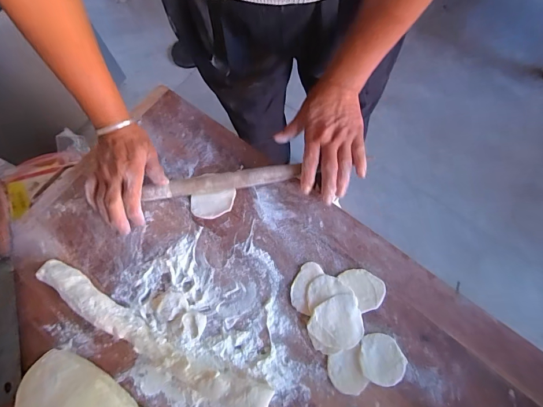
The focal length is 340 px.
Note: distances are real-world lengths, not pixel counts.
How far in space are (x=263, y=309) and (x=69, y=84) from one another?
368 mm

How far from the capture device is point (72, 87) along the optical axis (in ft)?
1.384

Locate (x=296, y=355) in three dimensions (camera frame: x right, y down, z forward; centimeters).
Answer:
(3.1, 18.8, 42.5)

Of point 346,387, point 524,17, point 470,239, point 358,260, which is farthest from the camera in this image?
point 524,17

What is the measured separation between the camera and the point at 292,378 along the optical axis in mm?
417

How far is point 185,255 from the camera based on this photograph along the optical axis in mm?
469

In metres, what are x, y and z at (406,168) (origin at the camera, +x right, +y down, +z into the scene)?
(0.452, -0.117, 1.148)

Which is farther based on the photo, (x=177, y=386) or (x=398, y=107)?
(x=398, y=107)

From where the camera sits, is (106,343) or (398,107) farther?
(398,107)

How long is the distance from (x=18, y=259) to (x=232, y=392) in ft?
1.122

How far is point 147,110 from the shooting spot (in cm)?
54.5

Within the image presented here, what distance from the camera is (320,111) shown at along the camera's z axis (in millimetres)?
453

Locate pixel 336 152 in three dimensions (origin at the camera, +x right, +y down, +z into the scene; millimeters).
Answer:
(88, -69, 460)

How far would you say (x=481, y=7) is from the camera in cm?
140.8

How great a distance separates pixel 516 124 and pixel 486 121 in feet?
0.310

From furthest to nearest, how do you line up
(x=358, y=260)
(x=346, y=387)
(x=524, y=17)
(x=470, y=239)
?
(x=524, y=17) > (x=470, y=239) > (x=358, y=260) > (x=346, y=387)

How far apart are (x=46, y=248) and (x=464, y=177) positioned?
1.165 meters

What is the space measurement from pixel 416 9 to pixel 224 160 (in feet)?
0.993

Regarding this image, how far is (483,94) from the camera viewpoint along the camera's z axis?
3.926 feet

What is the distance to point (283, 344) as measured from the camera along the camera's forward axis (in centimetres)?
42.9

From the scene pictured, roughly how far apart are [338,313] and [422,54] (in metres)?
1.089

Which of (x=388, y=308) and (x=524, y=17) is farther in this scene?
(x=524, y=17)

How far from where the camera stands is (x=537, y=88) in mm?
1207
